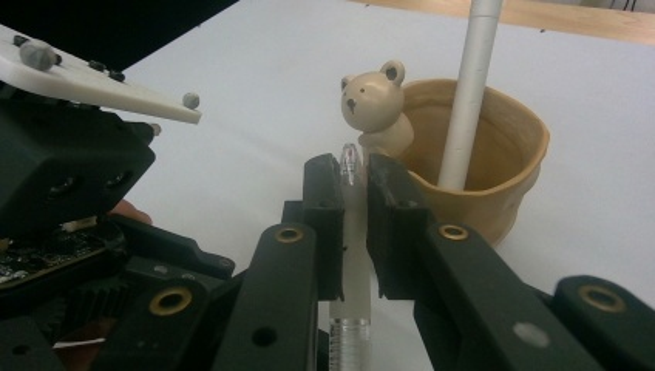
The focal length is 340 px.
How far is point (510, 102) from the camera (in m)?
0.150
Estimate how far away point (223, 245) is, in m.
0.222
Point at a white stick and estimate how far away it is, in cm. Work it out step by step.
Position in the image: (462, 135)
Edges: (455, 91), (483, 96)
Size in pixels = √((483 − 455)² + (96 − 91)²) = 28 px
Real size ≈ 1.2 cm
Depth = focal length × real size ÷ size in pixels = 340 × 1.2 ÷ 28 = 14.6 cm
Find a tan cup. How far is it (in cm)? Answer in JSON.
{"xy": [512, 135], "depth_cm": 15.4}
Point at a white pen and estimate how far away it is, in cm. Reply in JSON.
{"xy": [348, 311], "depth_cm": 7.8}
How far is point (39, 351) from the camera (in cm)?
7.2
